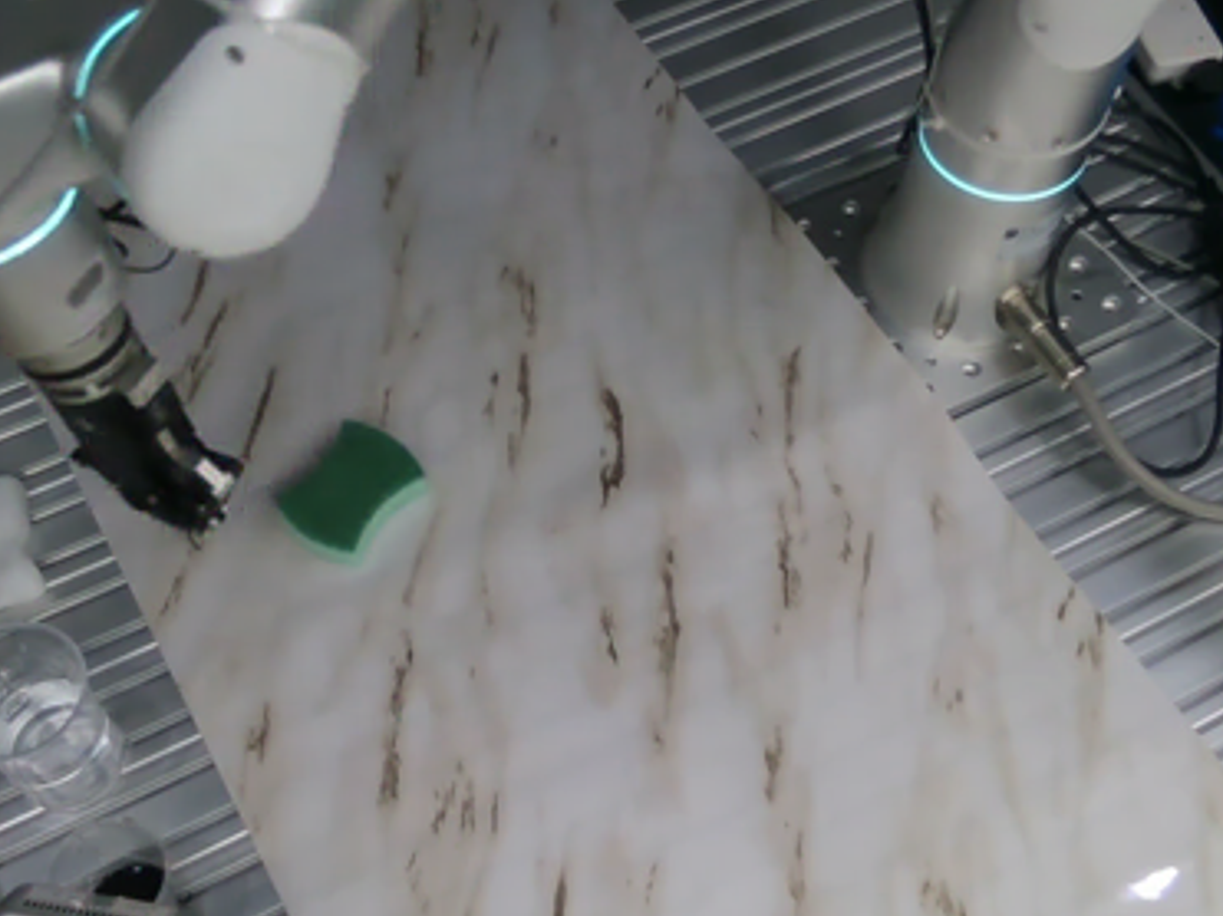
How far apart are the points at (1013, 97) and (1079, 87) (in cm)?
4.2
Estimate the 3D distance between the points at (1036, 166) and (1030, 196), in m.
0.031
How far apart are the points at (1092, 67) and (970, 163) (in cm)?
11.1
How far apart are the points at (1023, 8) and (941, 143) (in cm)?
14.7
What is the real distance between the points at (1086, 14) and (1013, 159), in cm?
13.3
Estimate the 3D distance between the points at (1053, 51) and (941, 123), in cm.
11.6
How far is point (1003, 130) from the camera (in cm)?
102.5
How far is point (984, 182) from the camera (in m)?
1.072
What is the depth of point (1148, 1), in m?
0.933
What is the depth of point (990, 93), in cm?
100.7
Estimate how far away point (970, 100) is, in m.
1.023
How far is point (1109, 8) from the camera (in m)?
0.925
